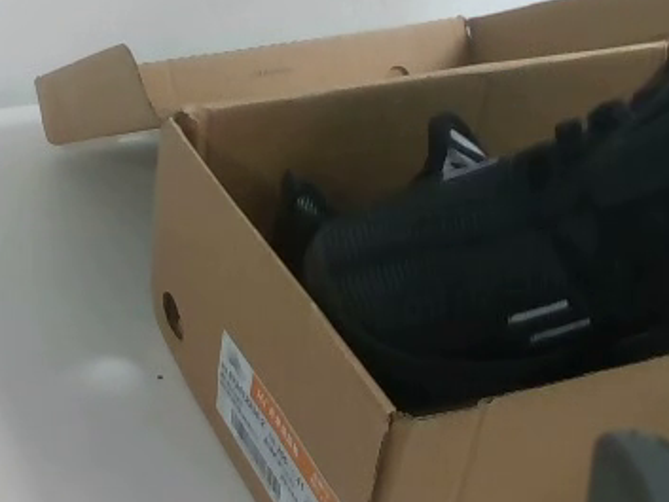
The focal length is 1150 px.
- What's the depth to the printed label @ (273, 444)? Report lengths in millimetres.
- 473 mm
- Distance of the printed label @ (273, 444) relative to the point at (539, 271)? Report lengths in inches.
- 5.1 in
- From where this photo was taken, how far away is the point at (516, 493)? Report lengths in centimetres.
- 44.6 cm
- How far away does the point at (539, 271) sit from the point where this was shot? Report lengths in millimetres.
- 478 mm
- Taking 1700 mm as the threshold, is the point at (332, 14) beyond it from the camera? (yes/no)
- no
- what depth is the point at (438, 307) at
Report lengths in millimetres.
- 476 mm
